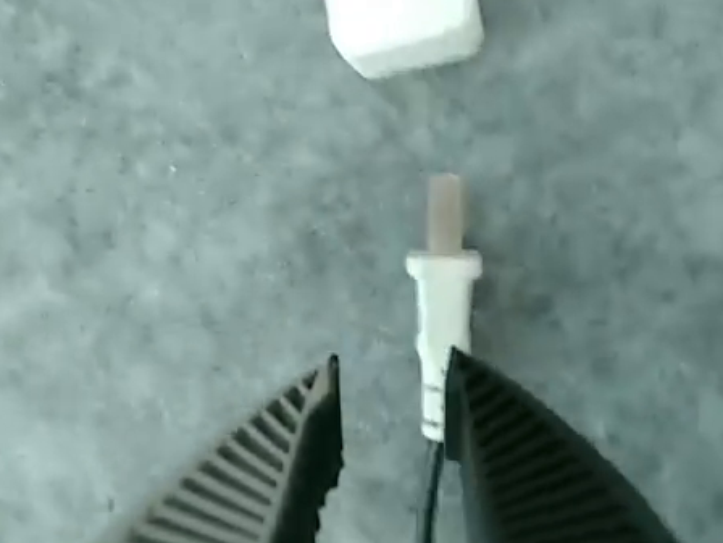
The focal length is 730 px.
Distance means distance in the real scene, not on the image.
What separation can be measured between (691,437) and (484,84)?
80 millimetres

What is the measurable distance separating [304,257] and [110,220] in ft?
0.155

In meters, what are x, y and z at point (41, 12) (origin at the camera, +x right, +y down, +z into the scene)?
(-0.075, -0.061, 0.175)

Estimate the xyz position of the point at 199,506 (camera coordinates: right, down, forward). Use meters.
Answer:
(-0.019, 0.028, 0.091)

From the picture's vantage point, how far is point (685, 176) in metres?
0.137

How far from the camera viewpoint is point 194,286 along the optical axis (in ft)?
0.543

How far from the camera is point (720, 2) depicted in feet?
0.434

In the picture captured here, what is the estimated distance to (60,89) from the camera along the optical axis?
174 millimetres

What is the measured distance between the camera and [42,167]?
175mm

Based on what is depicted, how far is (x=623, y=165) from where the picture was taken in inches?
5.48

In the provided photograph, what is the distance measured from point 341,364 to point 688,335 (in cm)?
7.0

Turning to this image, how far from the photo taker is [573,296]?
14.4 cm

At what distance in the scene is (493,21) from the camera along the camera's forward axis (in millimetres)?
145

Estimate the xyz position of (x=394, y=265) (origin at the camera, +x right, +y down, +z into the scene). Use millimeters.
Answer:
(7, -1, 153)

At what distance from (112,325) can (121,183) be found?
0.032 meters

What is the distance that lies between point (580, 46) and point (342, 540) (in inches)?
4.41

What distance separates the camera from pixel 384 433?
0.155 meters
